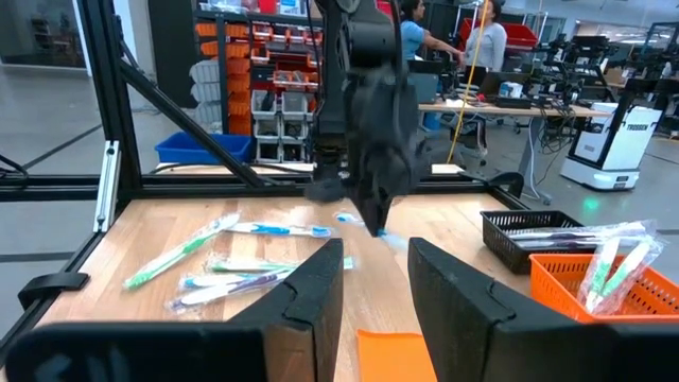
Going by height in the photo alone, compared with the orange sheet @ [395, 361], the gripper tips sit higher.
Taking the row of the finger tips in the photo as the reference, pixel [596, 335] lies below it.
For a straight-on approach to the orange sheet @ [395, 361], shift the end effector 4.3 centimetres right and 22.0 centimetres down.
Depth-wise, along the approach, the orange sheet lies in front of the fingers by 16.3 centimetres.
